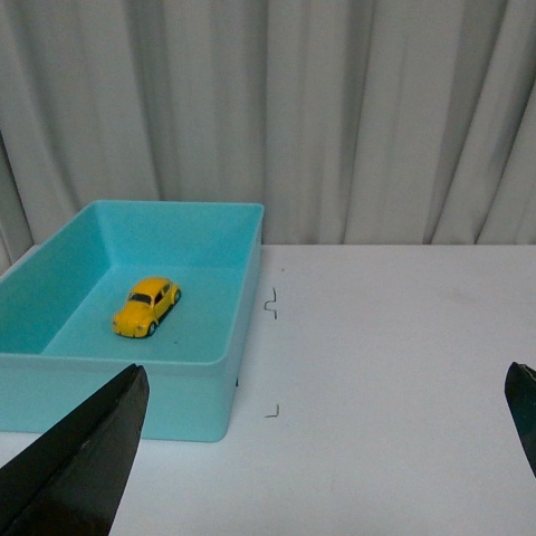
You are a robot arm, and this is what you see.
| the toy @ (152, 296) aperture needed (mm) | 47 |
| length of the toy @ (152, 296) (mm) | 81 |
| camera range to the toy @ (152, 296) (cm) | 50.2 |
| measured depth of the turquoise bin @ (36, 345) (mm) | 471 |
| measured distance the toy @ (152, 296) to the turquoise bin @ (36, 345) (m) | 0.130 |
